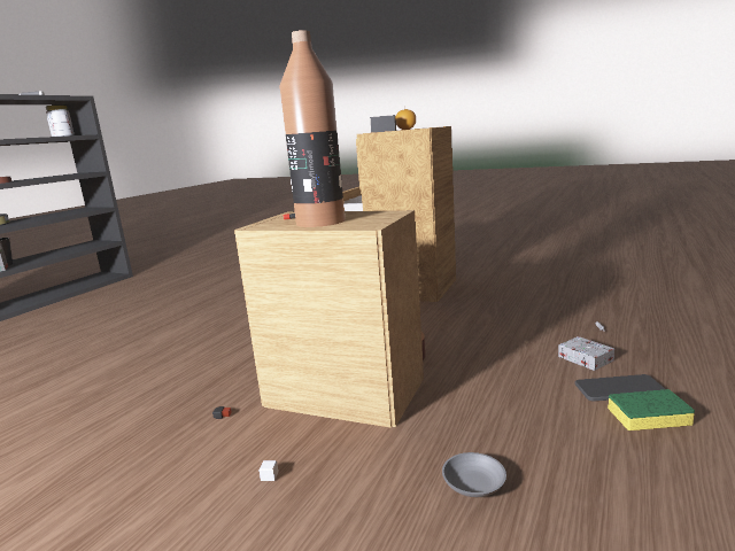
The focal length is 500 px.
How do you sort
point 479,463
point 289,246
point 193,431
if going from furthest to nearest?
1. point 193,431
2. point 289,246
3. point 479,463

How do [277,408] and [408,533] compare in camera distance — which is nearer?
[408,533]

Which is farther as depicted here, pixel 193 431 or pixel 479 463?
pixel 193 431

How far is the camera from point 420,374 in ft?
3.330

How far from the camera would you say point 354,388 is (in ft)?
2.893

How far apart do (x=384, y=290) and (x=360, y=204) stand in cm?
73.9

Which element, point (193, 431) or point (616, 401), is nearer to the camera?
point (616, 401)

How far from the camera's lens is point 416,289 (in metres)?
0.964

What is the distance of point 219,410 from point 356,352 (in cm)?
30.4

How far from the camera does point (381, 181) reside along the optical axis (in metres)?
1.436

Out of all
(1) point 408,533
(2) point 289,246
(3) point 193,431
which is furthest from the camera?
(3) point 193,431

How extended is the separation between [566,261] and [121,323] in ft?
4.915

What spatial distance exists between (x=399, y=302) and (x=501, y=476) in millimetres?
319

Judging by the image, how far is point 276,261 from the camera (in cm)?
86.6

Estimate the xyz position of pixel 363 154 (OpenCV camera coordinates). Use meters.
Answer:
(-0.012, -0.349, 1.434)

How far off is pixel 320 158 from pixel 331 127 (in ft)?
0.178

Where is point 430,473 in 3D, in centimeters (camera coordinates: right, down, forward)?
(9.5, 29.9, 75.3)

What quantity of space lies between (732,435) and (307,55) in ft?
2.953

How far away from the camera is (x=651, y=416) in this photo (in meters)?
0.805

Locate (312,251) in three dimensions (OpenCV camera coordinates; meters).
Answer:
(-0.091, -0.039, 0.832)

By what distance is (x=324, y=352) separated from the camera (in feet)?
2.900

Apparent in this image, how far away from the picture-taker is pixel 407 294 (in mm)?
912

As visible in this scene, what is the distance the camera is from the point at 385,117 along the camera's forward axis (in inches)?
55.89
